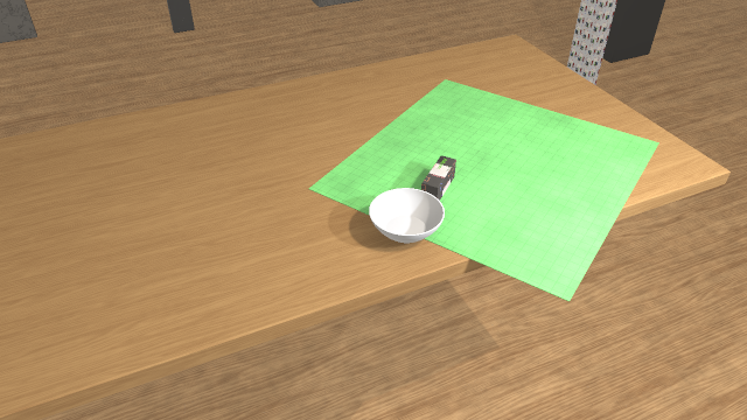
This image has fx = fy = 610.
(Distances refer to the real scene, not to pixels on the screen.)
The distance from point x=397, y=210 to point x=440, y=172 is 9.7 centimeters.
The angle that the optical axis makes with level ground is 39 degrees.
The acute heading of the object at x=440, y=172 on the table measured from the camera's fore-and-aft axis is 25 degrees.
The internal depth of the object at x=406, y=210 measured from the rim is 3.4 centimeters.
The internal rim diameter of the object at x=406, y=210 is 10.5 centimeters.
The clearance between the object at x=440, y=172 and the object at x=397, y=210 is 1.8 centimeters.
